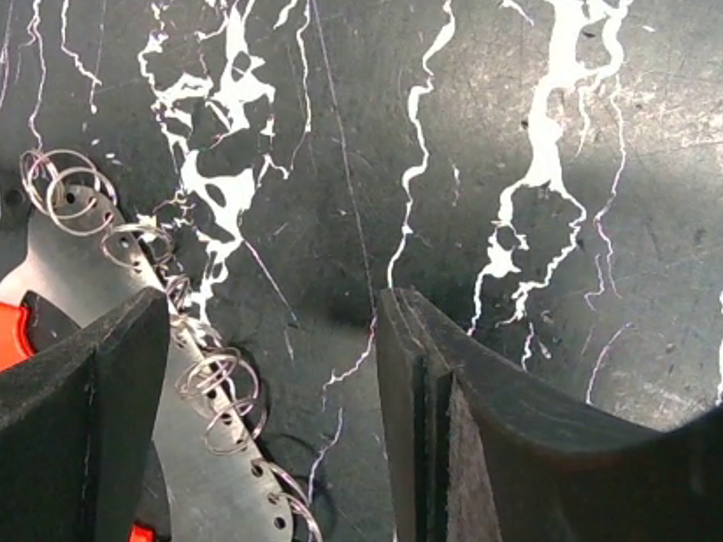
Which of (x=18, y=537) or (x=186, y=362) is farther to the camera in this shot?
(x=186, y=362)

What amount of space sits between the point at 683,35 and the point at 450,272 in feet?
0.295

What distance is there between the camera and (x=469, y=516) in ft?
0.259

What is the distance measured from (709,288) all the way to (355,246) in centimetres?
9.9

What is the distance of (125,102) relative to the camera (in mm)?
230

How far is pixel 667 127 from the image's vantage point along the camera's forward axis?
19.0 centimetres

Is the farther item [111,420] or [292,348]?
[292,348]

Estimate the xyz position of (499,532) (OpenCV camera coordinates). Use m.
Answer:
(0.013, 0.025, 0.068)

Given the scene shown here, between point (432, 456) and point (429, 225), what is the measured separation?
0.120 meters

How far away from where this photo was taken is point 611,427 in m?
0.077

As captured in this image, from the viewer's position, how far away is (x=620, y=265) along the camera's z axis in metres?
0.198

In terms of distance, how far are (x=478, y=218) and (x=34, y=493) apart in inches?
6.15

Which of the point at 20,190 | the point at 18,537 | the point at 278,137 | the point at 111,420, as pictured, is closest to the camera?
the point at 18,537

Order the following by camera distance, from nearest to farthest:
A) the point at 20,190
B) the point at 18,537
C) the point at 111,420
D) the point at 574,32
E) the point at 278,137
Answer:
1. the point at 18,537
2. the point at 111,420
3. the point at 574,32
4. the point at 278,137
5. the point at 20,190

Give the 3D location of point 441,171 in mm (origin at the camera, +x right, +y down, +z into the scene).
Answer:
(23, -30, 206)

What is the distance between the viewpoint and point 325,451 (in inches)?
9.01

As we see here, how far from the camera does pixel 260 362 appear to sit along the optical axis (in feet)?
0.756

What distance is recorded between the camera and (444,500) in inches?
3.56

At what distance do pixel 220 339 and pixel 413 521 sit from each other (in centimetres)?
13.3

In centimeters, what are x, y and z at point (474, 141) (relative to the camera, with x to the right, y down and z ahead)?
(3.3, -3.8, 20.3)

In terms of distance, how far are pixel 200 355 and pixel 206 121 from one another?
3.09 inches

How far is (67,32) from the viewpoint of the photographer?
231 millimetres
